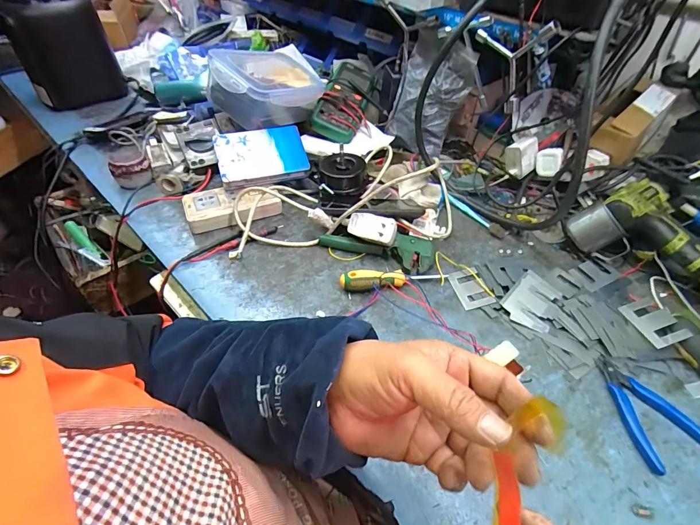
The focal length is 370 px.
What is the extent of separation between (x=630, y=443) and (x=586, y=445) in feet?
0.15

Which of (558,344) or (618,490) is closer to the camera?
(618,490)

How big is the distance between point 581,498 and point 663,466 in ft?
0.30

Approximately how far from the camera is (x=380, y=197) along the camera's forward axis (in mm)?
689

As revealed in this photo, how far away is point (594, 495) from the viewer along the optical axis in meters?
0.36

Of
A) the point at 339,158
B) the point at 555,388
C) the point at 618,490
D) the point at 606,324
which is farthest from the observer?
the point at 339,158

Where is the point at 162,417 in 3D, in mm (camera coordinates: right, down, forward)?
(-128, 105, 252)

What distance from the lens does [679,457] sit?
38.2 centimetres

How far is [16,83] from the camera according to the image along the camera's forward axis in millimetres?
974

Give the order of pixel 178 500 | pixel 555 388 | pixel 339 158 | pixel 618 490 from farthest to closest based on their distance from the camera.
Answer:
pixel 339 158, pixel 555 388, pixel 618 490, pixel 178 500

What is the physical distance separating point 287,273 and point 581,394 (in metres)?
0.40

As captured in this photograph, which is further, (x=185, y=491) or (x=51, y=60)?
(x=51, y=60)

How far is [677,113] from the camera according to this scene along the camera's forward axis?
0.68m

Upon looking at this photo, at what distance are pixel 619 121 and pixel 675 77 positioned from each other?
136 mm

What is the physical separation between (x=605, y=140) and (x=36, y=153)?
1.48 metres

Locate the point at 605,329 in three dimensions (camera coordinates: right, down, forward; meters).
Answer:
(0.329, 0.086, 0.478)

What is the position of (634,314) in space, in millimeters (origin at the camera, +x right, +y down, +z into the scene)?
(376, 69, 490)

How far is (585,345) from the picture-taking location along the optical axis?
467mm

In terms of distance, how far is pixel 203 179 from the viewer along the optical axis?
655 millimetres

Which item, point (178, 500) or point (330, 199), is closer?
point (178, 500)

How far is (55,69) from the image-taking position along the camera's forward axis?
799 mm

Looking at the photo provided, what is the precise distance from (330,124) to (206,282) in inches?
16.46

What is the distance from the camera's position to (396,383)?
0.23 m
